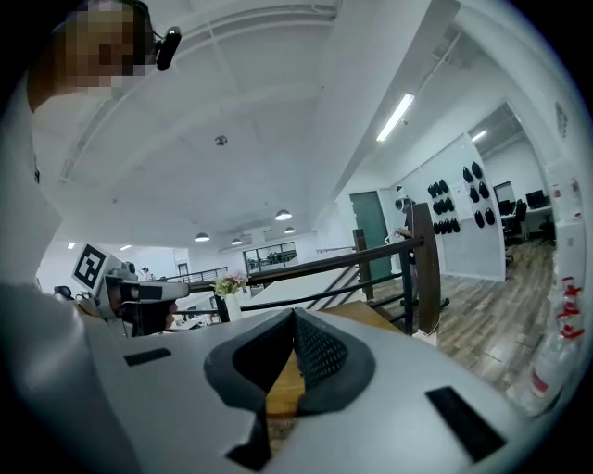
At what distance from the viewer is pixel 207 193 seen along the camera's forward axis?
3.654 meters

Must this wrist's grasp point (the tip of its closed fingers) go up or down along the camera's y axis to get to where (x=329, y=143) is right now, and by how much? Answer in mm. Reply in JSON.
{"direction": "up", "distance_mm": 1668}

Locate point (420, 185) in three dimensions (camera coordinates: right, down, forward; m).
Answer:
(2.679, -1.179, 2.325)

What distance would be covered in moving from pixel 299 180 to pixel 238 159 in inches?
79.25

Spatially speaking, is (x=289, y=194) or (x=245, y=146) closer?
(x=245, y=146)

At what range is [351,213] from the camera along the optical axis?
3.343 metres

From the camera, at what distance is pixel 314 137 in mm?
2553

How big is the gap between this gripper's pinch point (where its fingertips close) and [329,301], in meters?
2.354

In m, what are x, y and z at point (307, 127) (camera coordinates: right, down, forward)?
(0.218, -2.297, 2.387)

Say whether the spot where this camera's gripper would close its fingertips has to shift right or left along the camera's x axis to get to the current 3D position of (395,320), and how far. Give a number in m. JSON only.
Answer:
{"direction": "right", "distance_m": 0.749}

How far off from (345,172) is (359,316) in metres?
2.009

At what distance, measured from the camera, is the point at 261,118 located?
198.8 cm

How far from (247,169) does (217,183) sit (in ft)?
3.177

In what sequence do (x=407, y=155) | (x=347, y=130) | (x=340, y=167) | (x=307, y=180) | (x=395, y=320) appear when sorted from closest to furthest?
(x=395, y=320), (x=347, y=130), (x=340, y=167), (x=407, y=155), (x=307, y=180)

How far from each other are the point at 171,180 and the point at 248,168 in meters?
1.991

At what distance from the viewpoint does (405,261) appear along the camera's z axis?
87.5cm

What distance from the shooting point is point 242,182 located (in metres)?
3.669

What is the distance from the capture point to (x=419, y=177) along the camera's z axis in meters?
2.279

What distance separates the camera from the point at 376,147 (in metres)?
2.819

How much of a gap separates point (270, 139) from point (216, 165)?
4.553 feet

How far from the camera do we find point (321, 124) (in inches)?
79.09

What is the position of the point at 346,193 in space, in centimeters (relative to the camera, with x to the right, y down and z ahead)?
(127.7, -120.9, 338.2)

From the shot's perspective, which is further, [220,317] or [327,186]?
[327,186]

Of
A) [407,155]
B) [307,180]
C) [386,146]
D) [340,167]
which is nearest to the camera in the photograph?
[340,167]

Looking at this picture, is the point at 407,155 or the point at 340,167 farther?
the point at 407,155

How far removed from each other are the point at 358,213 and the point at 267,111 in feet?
9.925

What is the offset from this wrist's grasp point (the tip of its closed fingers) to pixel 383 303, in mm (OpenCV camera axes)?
(625, 399, 747)
